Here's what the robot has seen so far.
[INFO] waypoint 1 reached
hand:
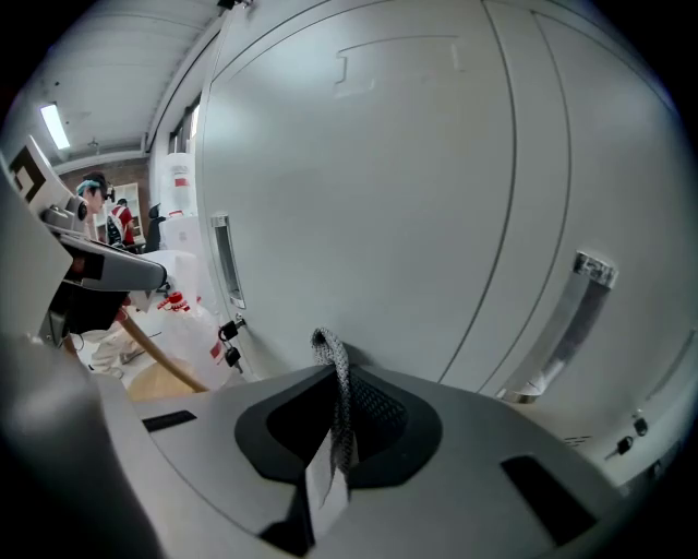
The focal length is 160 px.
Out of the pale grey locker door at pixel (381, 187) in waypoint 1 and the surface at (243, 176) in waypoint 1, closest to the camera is the pale grey locker door at pixel (381, 187) in waypoint 1.
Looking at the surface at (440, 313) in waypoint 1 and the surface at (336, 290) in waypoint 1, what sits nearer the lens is the surface at (440, 313) in waypoint 1.
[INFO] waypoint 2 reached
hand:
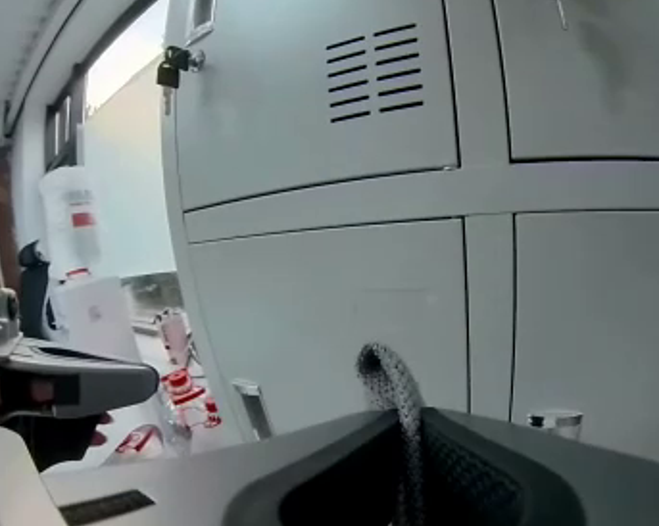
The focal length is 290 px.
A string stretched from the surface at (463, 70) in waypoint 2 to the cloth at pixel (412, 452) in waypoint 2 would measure 20.6 centimeters.
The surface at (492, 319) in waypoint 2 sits 16.7 centimeters from the camera.
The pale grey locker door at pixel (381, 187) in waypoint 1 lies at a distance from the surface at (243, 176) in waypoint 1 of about 11.1 centimeters.
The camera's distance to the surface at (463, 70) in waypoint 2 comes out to 14.7 centimeters.
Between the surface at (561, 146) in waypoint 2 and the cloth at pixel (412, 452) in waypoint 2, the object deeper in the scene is the surface at (561, 146) in waypoint 2.
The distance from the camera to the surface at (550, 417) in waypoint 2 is 15.7 centimeters.
